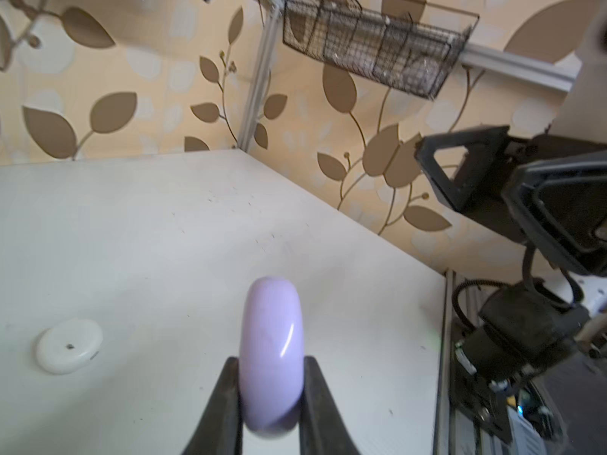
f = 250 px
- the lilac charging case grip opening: 0.021 m.
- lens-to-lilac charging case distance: 0.082 m.
